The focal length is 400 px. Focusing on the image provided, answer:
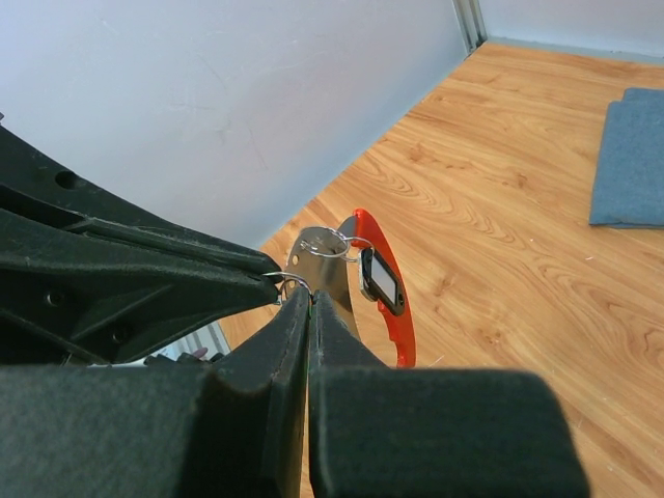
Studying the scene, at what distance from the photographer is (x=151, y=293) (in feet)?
0.469

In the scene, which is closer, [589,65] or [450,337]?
[450,337]

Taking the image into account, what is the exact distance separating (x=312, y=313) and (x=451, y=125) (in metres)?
0.631

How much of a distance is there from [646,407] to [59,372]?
44.2cm

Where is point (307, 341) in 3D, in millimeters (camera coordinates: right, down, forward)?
(-5, 24, 99)

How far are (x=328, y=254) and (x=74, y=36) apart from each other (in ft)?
1.792

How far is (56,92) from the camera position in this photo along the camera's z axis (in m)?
0.536

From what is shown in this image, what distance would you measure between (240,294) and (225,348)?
520mm

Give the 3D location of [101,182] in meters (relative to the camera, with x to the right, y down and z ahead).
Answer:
(-0.350, -0.099, 0.617)

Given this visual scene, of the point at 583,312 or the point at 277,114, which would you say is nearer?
the point at 583,312

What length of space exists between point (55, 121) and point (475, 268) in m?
0.594

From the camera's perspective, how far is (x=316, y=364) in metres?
0.079

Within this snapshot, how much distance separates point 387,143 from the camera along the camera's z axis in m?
0.726

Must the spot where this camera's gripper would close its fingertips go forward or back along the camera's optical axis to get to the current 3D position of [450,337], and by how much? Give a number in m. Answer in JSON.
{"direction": "forward", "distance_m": 0.311}

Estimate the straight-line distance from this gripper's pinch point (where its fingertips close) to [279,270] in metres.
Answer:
0.016

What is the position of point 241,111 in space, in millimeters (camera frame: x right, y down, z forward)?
(-145, -223, 667)

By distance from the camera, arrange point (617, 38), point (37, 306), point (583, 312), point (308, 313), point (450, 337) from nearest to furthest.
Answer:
1. point (308, 313)
2. point (37, 306)
3. point (583, 312)
4. point (450, 337)
5. point (617, 38)

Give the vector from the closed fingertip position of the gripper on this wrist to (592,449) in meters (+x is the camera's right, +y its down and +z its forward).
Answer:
(0.231, 0.154, 0.191)

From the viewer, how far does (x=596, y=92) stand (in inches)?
22.12

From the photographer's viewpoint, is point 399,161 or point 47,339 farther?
point 399,161

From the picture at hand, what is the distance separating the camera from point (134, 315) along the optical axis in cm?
15.7

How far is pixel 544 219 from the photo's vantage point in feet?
1.601

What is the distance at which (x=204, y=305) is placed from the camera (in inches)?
6.04

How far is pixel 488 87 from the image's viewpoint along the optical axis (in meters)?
0.682

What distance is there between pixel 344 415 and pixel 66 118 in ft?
2.187

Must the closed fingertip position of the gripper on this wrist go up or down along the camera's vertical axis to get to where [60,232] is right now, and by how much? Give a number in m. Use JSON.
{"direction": "up", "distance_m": 0.024}

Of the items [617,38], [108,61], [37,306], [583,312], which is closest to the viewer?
[37,306]
